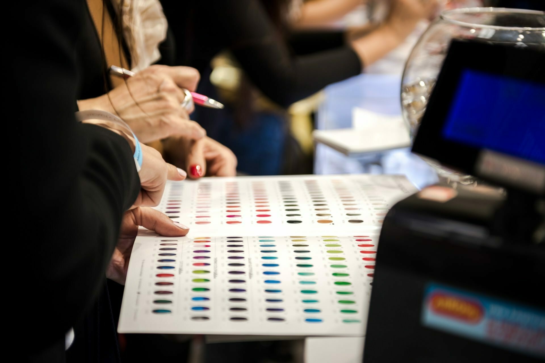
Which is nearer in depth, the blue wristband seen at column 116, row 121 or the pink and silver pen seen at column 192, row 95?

the blue wristband

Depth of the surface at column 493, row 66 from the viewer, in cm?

roughly 53.6 centimetres

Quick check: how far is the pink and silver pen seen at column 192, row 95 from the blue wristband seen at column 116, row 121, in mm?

roughly 241 millimetres

